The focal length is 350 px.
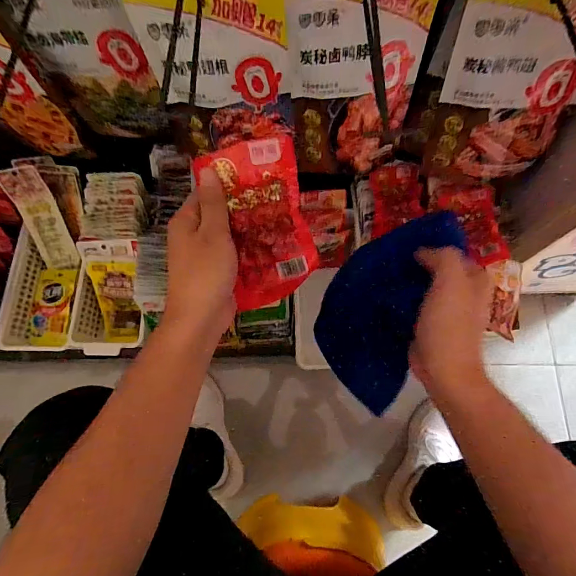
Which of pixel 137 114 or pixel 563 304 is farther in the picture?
pixel 563 304

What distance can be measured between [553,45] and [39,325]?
0.872 m

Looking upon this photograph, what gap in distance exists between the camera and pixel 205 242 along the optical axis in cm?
27.2

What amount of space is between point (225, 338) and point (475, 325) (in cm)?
41.7

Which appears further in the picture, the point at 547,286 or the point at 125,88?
the point at 547,286

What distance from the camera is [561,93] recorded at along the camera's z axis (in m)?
0.442

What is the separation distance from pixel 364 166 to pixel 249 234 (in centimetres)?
34.0

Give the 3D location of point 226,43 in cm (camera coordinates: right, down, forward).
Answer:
(-6.9, -27.8, 41.5)

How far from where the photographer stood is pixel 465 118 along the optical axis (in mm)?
487

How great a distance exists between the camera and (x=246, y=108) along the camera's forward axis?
48.5cm

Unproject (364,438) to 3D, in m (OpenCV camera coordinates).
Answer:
(0.161, 0.319, 0.706)

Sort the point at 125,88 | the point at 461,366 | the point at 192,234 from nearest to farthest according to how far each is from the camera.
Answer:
the point at 461,366 < the point at 192,234 < the point at 125,88

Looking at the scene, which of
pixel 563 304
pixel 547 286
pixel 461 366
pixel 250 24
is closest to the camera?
pixel 461 366

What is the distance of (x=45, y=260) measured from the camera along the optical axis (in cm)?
66.7

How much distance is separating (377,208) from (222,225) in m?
0.414

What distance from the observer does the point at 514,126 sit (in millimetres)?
485

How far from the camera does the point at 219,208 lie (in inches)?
11.20

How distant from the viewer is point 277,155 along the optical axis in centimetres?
29.5

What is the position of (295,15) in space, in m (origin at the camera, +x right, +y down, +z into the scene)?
(0.009, -0.307, 0.412)

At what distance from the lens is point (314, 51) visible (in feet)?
1.444

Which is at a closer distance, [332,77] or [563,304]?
[332,77]

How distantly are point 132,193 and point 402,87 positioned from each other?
0.458 metres

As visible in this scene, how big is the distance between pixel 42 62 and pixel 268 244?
458 mm
